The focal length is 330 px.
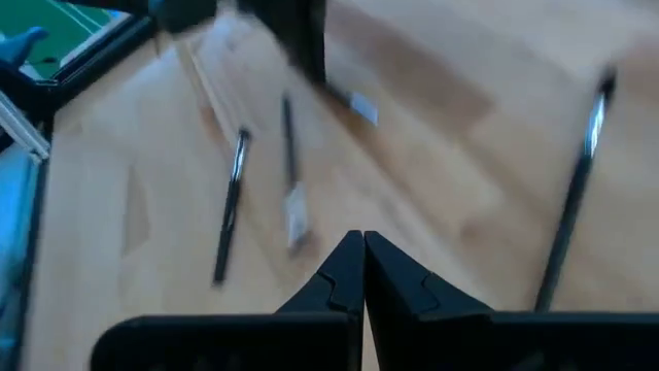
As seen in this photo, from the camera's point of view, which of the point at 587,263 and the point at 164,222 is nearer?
the point at 587,263

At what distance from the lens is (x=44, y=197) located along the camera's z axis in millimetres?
381

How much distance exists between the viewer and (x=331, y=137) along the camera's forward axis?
25.3 centimetres

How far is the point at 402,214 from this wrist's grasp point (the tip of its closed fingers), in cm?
9.5

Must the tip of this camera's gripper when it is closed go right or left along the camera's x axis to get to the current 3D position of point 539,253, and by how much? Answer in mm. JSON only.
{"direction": "right", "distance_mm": 89}

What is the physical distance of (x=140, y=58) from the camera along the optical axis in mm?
470

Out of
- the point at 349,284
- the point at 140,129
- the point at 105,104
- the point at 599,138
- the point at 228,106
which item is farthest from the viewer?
the point at 105,104

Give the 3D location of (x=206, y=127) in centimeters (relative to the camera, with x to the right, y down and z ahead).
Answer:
(-12.5, -5.7, 32.2)

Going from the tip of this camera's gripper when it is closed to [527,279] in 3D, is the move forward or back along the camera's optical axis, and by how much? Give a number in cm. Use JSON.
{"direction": "forward", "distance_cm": 4.9}

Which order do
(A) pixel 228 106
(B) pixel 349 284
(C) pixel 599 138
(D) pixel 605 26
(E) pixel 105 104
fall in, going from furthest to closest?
(E) pixel 105 104 > (A) pixel 228 106 > (D) pixel 605 26 > (C) pixel 599 138 > (B) pixel 349 284

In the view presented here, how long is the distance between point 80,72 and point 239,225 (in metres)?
0.43

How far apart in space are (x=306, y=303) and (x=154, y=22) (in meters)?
0.57

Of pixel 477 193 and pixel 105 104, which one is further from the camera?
pixel 105 104

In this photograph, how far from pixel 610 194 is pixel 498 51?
0.398 feet

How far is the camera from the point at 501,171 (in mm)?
189

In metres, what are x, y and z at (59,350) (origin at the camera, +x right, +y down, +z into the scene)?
(-0.212, 0.126, 0.254)

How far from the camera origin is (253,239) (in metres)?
0.23

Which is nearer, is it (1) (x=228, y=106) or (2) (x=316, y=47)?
(2) (x=316, y=47)

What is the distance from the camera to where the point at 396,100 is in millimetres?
245

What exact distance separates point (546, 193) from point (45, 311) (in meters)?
0.39

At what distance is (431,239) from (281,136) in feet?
0.49

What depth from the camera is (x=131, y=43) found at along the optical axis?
485 mm

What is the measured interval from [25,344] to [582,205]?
411 mm

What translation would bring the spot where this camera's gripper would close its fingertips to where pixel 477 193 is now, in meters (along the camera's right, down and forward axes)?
(0.070, -0.015, 0.079)

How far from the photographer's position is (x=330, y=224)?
216 mm

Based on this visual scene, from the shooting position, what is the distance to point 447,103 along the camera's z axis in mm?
226

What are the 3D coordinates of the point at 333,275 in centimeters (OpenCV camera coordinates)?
(0.0, 1.9, 7.3)
